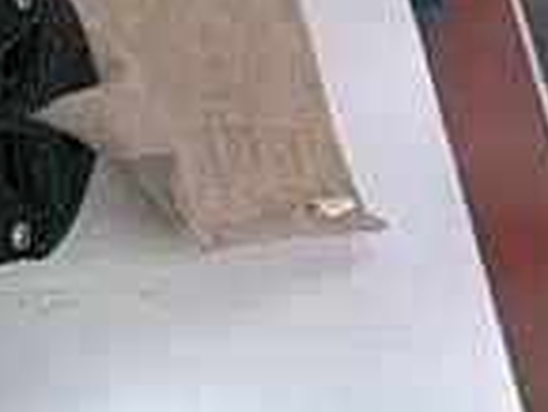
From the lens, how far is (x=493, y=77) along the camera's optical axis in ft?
8.99

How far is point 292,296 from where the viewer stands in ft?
1.30

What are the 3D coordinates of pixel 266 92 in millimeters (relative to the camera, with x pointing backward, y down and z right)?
(-412, -57, -3)

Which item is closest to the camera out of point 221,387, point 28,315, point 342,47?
point 28,315

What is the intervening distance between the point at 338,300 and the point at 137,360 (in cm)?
12.7

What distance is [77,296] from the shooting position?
1.027 ft

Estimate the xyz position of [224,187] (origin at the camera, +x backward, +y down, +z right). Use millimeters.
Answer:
(-377, -9, -21)

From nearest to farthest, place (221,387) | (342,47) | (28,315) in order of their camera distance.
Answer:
(28,315), (221,387), (342,47)

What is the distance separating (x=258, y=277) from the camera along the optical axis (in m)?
0.38

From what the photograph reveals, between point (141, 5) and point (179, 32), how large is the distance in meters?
0.02

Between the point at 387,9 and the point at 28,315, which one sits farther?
the point at 387,9

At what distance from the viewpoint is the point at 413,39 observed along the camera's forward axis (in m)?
0.56

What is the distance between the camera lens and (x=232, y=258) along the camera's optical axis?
37.4 cm

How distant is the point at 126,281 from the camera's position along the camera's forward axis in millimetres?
331

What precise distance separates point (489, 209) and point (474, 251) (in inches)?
75.88

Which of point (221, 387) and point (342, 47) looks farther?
point (342, 47)

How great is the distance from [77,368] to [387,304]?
0.631 ft

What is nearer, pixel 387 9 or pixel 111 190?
pixel 111 190

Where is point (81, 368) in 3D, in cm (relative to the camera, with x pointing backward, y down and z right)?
(-30.6, 5.6, -6.6)

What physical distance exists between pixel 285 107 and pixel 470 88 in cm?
225.6

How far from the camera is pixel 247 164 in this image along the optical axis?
39.1 centimetres

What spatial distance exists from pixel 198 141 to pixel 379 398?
0.523 ft

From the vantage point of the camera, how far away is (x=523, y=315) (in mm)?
2361
